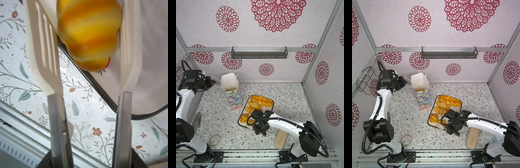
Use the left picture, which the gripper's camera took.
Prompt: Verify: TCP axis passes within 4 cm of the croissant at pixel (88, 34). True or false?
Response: False

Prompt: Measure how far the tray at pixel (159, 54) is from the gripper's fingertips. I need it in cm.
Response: 13.2 cm away.

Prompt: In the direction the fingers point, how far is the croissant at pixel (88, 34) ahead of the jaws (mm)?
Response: That'd be 37 mm.

